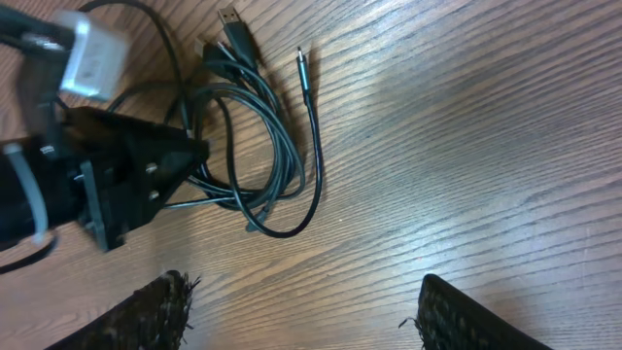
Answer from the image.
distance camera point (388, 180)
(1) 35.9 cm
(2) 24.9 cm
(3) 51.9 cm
2

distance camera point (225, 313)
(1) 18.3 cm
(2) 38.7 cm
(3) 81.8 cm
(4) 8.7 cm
2

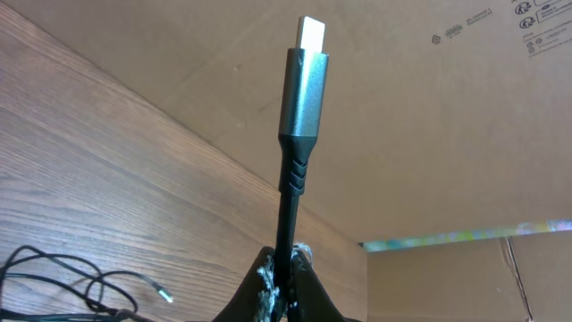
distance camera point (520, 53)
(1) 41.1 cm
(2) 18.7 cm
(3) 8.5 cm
1

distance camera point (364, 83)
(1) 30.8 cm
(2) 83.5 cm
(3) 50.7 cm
3

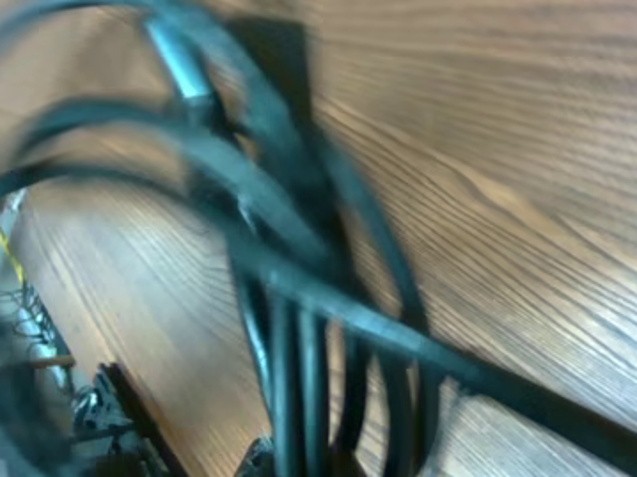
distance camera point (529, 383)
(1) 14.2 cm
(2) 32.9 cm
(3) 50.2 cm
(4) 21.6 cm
2

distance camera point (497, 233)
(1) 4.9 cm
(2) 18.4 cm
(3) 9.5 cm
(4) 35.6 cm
4

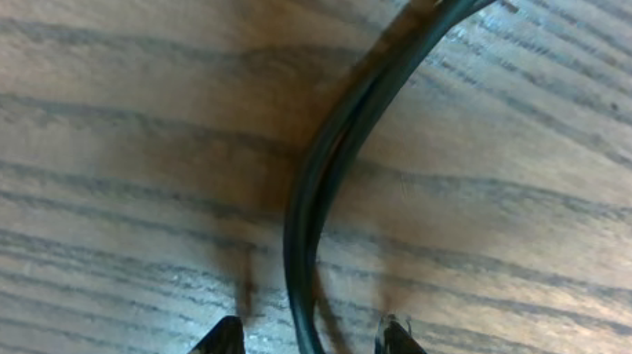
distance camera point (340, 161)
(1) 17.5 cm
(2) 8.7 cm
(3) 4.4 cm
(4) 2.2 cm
2

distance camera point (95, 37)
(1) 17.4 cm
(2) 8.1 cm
2

